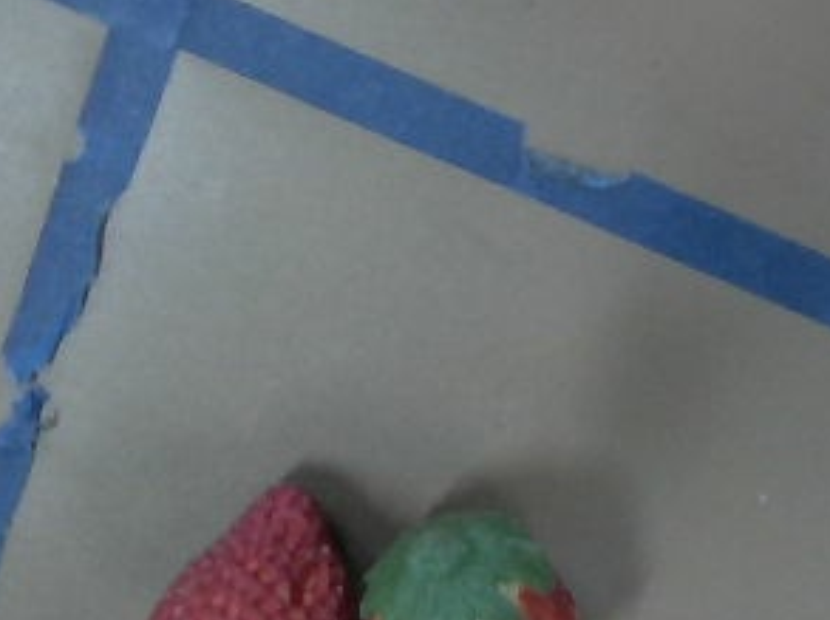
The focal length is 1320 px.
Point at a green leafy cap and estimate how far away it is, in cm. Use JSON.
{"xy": [451, 576], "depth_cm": 18.3}
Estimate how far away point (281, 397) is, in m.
0.200
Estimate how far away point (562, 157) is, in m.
0.187
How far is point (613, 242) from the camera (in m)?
0.190
